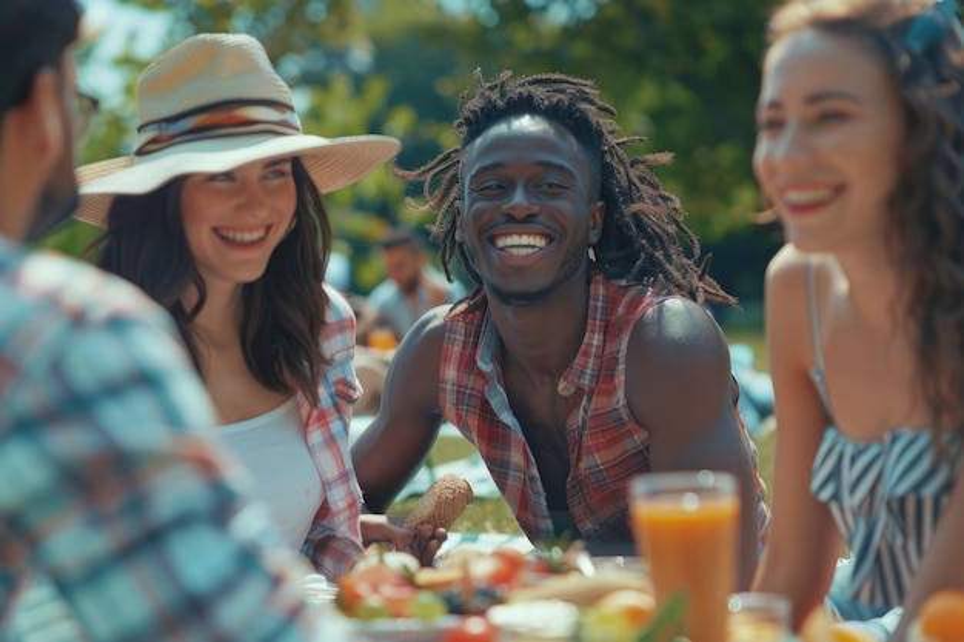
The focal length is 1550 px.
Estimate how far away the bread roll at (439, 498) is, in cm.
388.7
